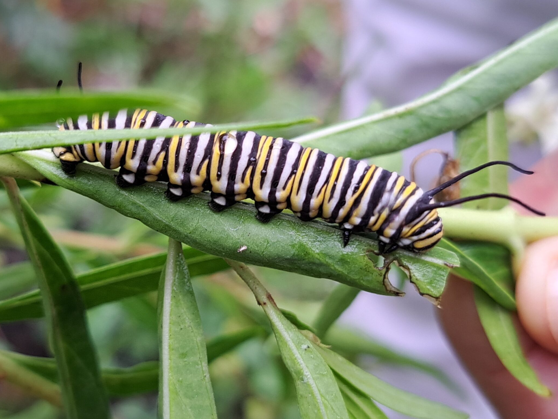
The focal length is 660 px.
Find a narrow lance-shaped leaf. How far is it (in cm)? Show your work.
Pixel: (251, 235)
Edge pixels: (22, 155), (442, 283)
Apparent size = sqrt((442 - 22)^2 + (283 - 155)^2) = 439 px
True size ≈ 4.8 cm
Depth = focal length * true size / apparent size = 660 * 4.8 / 439 = 7.2 cm
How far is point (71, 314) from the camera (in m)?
0.081
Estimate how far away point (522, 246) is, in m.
0.087
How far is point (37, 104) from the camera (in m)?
0.053
